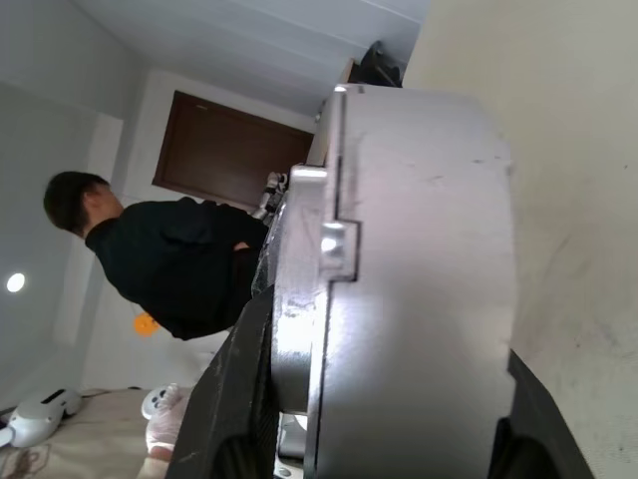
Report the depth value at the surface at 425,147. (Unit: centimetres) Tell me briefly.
6.5 centimeters from the camera.
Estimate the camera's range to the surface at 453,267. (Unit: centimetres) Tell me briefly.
Looks like 5.8 centimeters.
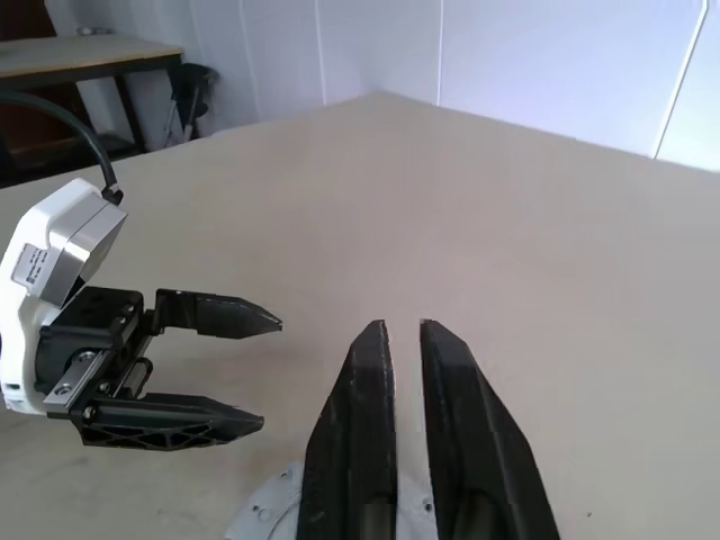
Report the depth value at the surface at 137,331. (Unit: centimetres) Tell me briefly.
23.5 centimeters from the camera.
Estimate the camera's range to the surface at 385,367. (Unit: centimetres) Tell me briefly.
Looks like 7.9 centimeters.
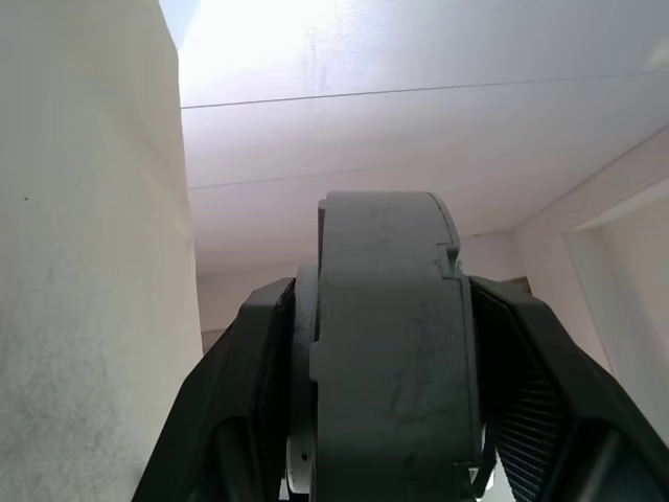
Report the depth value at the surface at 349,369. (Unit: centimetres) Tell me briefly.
7.3 centimeters from the camera.
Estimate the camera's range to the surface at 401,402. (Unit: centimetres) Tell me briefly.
Looks like 7.2 centimeters.
